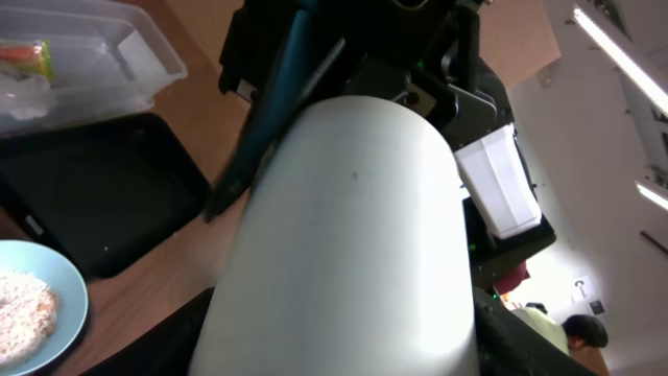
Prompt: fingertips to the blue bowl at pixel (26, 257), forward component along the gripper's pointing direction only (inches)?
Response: Around 7.6 inches forward.

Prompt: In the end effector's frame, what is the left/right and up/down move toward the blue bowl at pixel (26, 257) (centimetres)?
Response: Move 30.1 centimetres left and 13.2 centimetres down.

